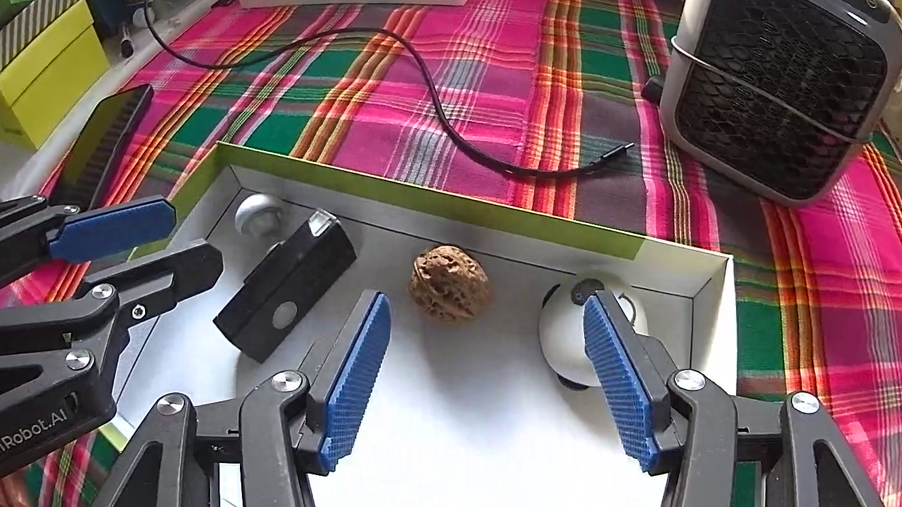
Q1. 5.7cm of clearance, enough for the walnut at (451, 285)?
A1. Yes.

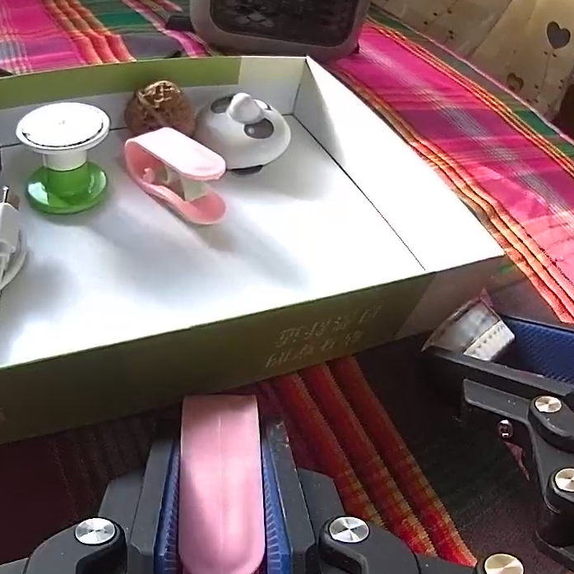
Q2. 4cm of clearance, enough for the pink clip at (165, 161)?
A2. Yes.

